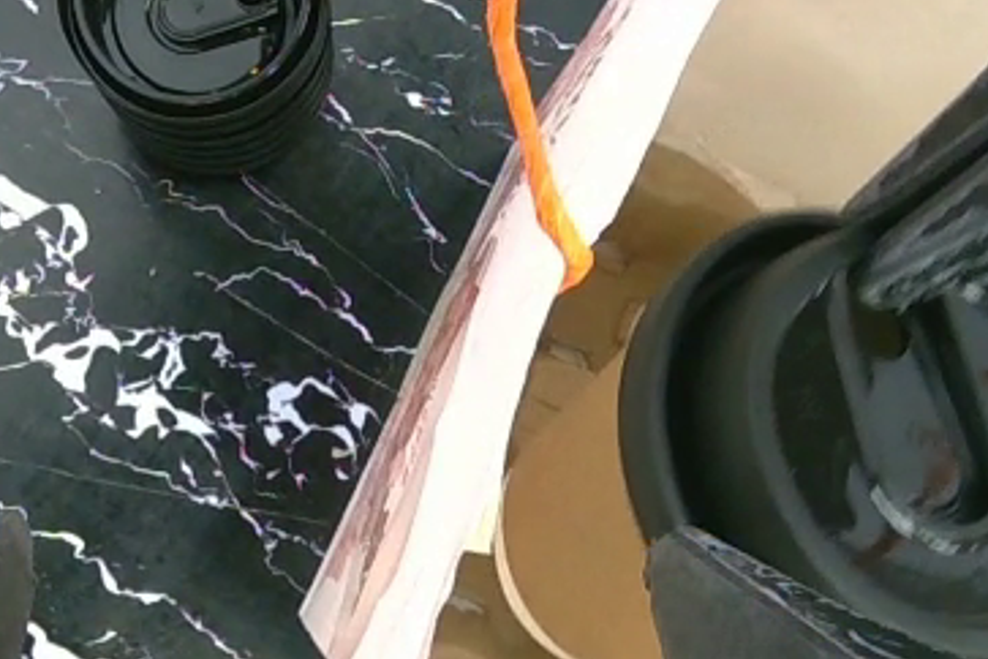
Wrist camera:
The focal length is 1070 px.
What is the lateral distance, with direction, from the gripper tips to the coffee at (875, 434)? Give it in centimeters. 8 centimeters to the right
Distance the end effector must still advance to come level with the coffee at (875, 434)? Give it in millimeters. 23 millimeters
